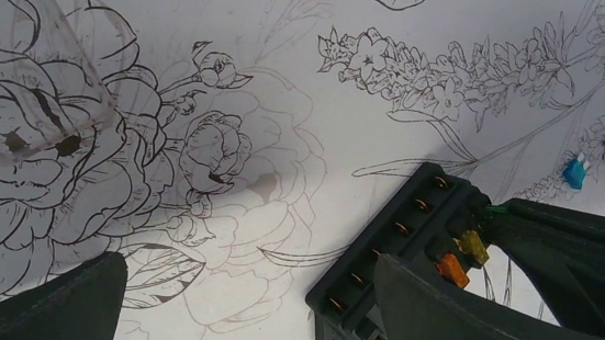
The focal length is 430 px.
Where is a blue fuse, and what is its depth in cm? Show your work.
Pixel: (574, 172)
Endpoints: (570, 185), (581, 154)
Size in the image = sqrt((581 - 570)^2 + (185 - 154)^2) = 33 px
True size ≈ 2.2 cm
Depth = focal length * true size / size in the image = 430 * 2.2 / 33 = 28.7 cm
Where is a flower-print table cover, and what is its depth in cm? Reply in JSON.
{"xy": [281, 81], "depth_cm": 17.3}
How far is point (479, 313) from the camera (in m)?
0.09
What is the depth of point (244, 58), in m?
0.17
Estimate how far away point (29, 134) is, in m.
0.14
